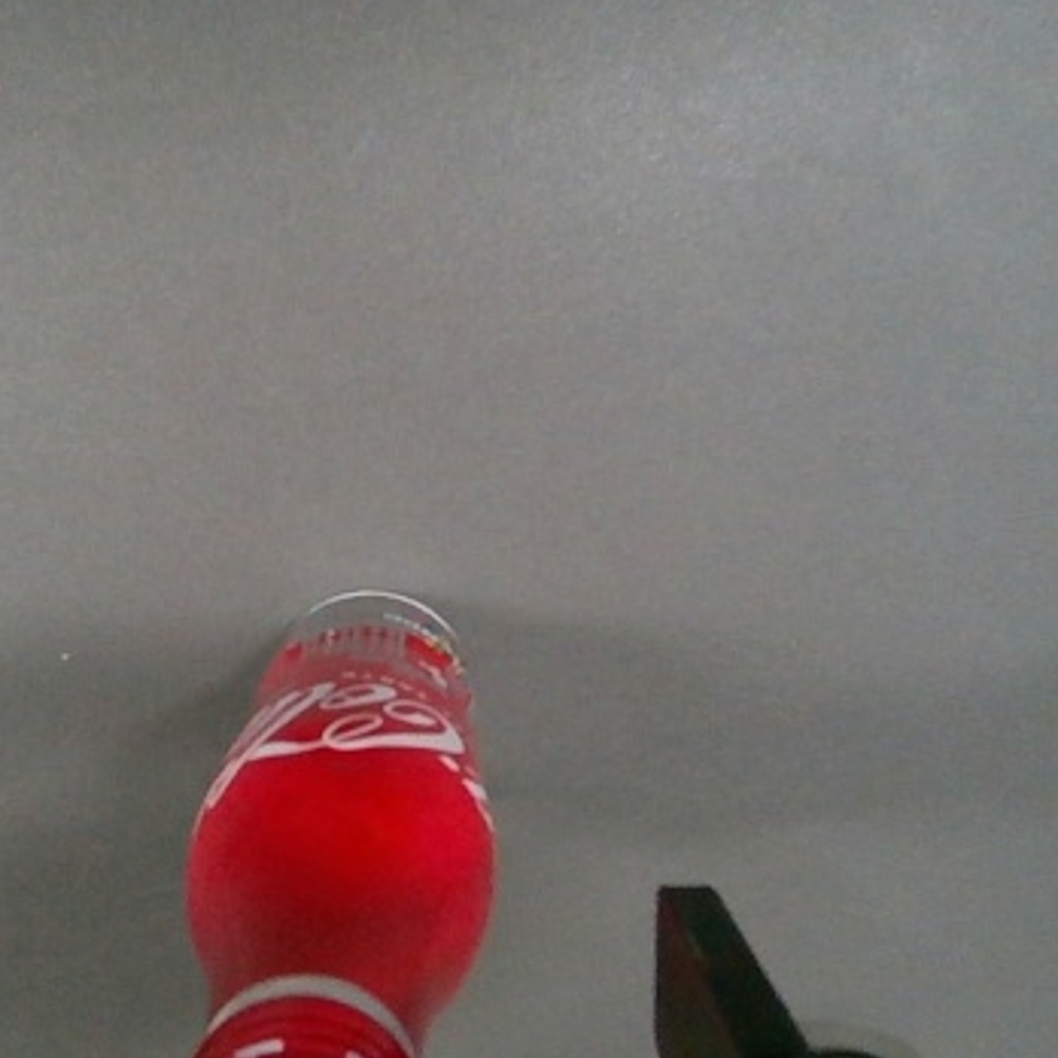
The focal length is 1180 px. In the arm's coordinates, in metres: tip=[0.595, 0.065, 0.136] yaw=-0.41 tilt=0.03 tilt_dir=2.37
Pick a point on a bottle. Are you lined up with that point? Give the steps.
Bottle: pixel (332, 852)
Where the gripper would land: (298, 908)
Offset right in the picture ≈ 0.004 m
Offset up in the picture ≈ 0.002 m
Picture right, in the arm's axes = (cos(yaw), sin(yaw)) = (cos(-0.41), sin(-0.41)) = (0.917, -0.399)
Picture up, in the arm's axes = (-sin(yaw), cos(yaw)) = (0.399, 0.917)
Move = offset right * picture right + offset up * picture up = 0.004 * (0.917, -0.399) + 0.002 * (0.399, 0.917) = (0.004, 0.000) m
Goal = tip + move = (0.595, 0.065) + (0.004, 0.000) = (0.599, 0.065) m
Length of the move = sqrt(0.004^2 + 0.000^2) = 0.004 m
Lined up (within 0.02 m)? 0.004 < 0.02, so yes
